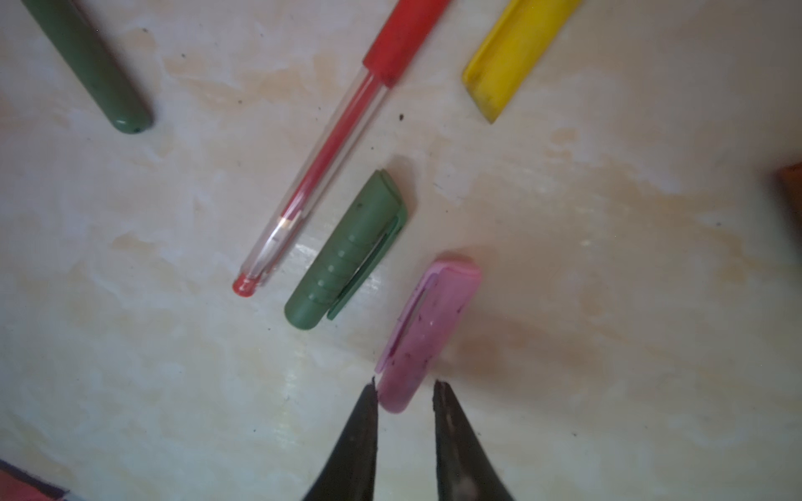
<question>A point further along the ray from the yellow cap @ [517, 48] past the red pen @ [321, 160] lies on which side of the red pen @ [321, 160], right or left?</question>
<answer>left</answer>
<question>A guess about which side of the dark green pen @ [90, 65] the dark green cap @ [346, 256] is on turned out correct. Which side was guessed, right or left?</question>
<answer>right</answer>
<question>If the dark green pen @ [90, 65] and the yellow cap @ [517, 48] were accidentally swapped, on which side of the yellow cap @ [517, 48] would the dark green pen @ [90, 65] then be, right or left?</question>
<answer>right</answer>
